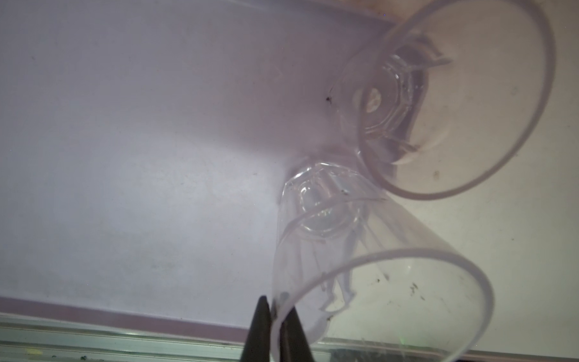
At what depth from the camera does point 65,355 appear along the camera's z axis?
0.22 meters

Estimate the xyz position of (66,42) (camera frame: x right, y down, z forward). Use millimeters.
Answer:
(-135, -78, 121)

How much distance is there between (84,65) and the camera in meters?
0.13

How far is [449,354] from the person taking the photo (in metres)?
0.21

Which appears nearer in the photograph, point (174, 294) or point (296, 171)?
point (296, 171)

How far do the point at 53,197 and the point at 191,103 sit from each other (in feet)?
0.44

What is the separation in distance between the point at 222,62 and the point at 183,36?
0.084ft

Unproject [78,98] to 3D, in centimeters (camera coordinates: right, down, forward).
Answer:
(-13.9, -5.0, 13.2)

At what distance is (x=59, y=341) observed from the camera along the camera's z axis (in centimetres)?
21.6

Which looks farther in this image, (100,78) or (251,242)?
(251,242)

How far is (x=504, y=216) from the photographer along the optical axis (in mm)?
195

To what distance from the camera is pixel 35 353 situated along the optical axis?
22.0cm

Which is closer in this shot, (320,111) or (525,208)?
(320,111)

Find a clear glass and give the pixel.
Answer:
(376, 275)

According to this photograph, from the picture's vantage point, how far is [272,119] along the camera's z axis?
5.80 inches

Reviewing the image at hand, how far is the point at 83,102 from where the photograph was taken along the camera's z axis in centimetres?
13.3

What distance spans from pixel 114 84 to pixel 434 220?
0.26 meters

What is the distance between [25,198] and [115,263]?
3.15 inches
